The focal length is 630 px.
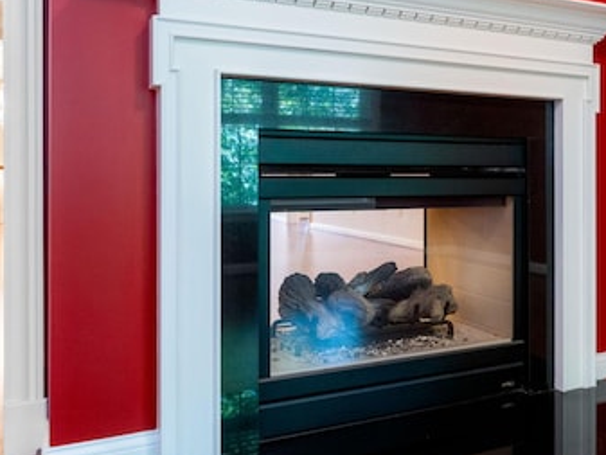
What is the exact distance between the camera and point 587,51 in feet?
7.18

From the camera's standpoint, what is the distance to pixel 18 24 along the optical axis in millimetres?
1809

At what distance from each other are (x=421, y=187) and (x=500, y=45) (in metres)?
0.56

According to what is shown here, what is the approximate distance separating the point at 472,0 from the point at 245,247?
1.06 meters

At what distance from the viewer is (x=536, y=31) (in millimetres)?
2076

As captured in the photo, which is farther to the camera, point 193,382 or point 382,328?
point 382,328

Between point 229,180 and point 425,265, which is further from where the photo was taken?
point 425,265

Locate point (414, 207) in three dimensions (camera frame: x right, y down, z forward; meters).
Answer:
(0.38, -0.07, 2.11)

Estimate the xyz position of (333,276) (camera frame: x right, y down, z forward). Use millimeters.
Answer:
(109, 162, 2150)

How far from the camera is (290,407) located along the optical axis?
1.91m

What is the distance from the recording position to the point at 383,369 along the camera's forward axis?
203 cm

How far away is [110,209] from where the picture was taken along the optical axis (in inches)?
69.1

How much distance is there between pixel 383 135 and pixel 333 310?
0.61 metres

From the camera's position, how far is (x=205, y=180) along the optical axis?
174 centimetres

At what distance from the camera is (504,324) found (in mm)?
2280

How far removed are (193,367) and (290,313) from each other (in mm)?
404

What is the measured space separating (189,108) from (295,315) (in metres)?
0.76

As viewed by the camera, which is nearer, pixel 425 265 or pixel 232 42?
pixel 232 42

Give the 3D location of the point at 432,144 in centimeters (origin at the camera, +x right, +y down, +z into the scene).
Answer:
(43, -28, 203)

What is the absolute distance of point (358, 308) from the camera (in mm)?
2169

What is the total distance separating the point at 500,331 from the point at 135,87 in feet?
4.96
